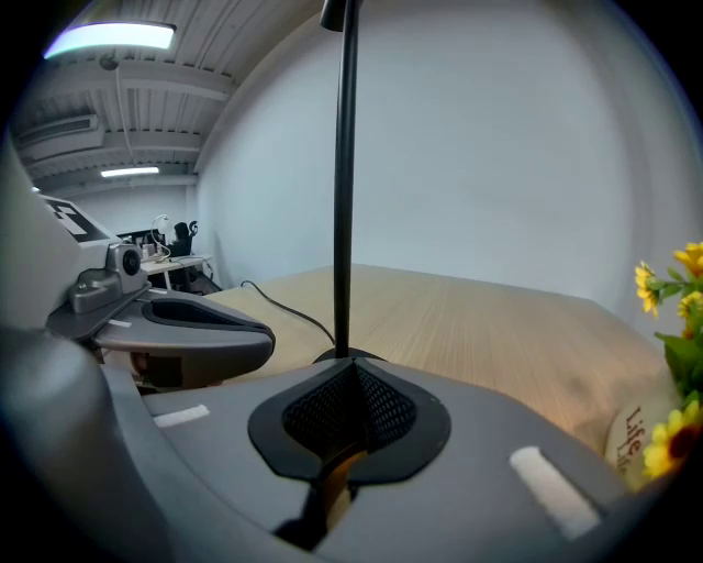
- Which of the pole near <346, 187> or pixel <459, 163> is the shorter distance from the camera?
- The nearer one is the pole near <346, 187>.
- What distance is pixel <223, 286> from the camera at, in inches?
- The camera is 91.9 in from pixel <223, 286>.
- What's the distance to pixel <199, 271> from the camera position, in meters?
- Estimated at 2.738 m.
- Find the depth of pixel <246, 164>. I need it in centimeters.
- Close to 122.4 cm.
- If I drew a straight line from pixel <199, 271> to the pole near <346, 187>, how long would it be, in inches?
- Approximately 163.2 in.
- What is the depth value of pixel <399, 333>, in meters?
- 0.221 m, roughly.
